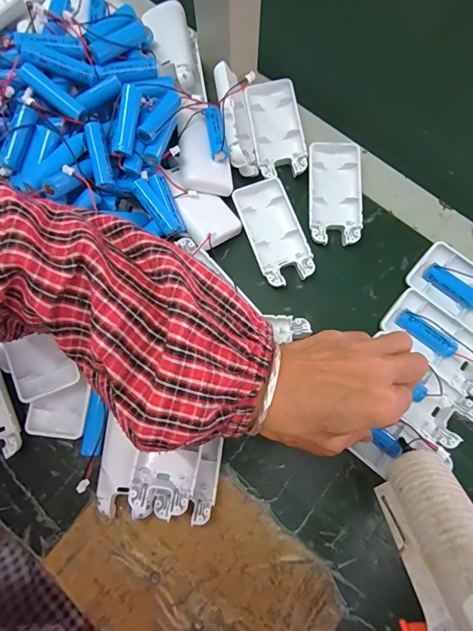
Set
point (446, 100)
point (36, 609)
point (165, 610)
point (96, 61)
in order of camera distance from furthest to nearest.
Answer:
1. point (446, 100)
2. point (36, 609)
3. point (96, 61)
4. point (165, 610)

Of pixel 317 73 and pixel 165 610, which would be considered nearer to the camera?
pixel 165 610

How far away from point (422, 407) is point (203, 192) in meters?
0.252

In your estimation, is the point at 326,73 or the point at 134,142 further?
the point at 326,73

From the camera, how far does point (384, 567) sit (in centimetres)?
27.2

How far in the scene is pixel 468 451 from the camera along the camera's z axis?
11.33 inches

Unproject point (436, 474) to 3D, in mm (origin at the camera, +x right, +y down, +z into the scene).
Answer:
(121, 96, 224)

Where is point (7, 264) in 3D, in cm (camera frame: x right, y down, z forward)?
(-10.6, -2.3, 17.2)

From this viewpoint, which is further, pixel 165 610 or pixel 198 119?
pixel 198 119

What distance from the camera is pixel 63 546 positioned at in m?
0.275

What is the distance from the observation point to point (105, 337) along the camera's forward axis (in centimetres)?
18.1

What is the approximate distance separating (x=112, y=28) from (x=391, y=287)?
12.07 inches

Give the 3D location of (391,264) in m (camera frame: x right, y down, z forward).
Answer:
(0.134, -0.045, 0.322)

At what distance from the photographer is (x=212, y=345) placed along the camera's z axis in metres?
0.194

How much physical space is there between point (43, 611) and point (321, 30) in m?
0.835

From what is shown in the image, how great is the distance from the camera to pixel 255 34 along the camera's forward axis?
32.5cm

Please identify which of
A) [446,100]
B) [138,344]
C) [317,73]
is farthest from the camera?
[446,100]

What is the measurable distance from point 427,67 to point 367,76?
116mm

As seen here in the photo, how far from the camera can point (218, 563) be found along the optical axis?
272mm

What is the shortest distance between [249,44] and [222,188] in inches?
5.22

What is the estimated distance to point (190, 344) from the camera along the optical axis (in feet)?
0.599

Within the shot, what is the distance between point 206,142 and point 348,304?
0.596 ft

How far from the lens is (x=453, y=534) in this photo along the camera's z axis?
19.2cm
